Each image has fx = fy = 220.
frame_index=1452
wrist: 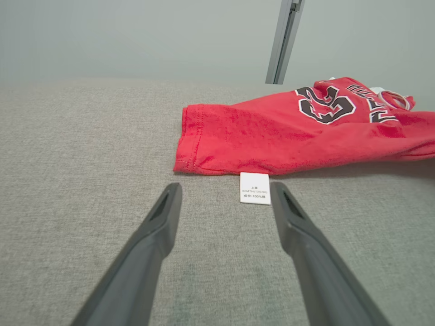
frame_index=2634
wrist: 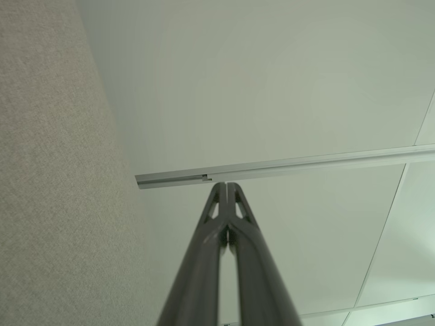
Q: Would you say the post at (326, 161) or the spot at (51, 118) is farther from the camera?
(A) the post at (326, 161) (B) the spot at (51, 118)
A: A
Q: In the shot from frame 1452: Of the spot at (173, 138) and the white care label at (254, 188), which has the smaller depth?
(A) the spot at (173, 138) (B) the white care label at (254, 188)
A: B
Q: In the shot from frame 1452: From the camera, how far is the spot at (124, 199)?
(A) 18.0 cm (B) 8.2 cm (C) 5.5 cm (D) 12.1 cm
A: A
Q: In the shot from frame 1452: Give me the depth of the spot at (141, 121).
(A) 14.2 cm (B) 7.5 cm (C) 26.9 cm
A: C
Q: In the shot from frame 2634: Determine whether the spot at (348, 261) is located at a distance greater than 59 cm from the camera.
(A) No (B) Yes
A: B
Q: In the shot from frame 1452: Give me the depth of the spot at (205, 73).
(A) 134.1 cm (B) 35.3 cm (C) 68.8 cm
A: C
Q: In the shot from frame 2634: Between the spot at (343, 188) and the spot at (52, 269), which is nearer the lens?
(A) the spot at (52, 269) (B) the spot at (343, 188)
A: A
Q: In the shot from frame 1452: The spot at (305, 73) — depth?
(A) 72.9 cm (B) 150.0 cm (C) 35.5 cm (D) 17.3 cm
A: A
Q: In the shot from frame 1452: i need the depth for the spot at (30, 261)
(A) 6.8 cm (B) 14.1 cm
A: B
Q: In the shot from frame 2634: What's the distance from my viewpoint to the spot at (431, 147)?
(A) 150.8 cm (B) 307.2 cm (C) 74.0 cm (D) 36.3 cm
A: C
